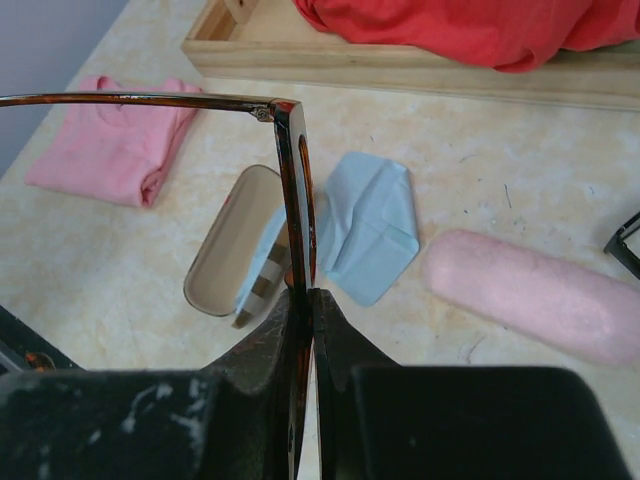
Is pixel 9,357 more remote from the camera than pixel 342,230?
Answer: Yes
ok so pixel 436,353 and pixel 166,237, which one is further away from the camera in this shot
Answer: It's pixel 166,237.
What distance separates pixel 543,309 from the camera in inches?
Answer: That's 10.9 inches.
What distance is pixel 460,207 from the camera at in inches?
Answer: 14.4 inches, roughly.
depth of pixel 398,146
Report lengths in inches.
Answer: Pixel 398,146 sits about 16.2 inches away.
